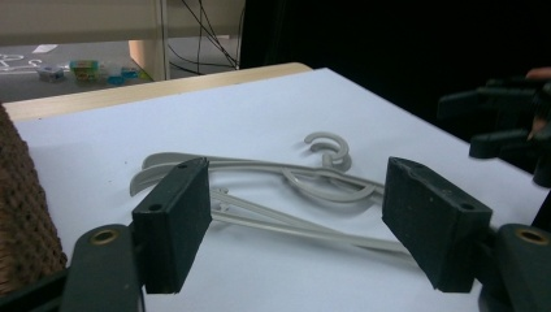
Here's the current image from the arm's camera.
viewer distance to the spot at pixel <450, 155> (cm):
47.6
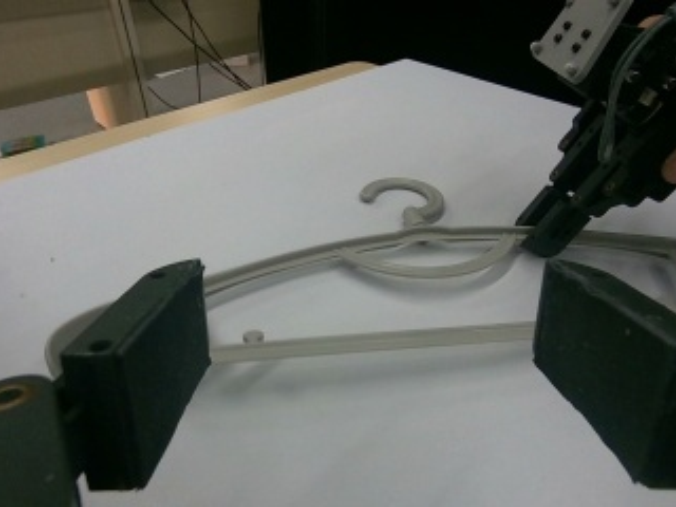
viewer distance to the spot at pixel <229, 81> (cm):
178.5
